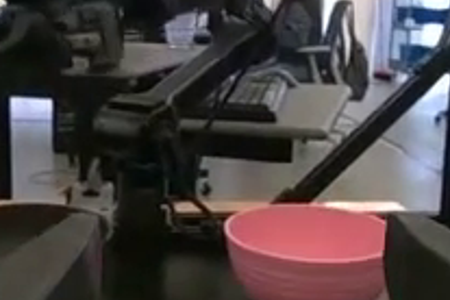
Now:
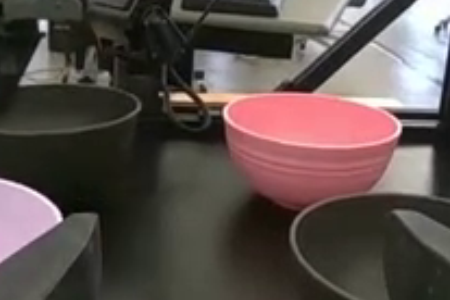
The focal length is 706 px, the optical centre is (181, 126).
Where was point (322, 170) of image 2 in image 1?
[325, 285]
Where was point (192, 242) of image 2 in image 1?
out of view
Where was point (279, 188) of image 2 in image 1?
out of view
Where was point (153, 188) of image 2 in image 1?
out of view
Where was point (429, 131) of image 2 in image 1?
hidden
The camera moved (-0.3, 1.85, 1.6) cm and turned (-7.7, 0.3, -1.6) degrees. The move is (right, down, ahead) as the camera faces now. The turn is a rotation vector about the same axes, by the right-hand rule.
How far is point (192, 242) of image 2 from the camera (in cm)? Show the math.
Same point in image 1: out of view, so can't triangulate
Depth ~ 54.1 cm
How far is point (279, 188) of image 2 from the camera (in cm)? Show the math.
Same point in image 1: out of view, so can't triangulate
Depth ~ 56.6 cm
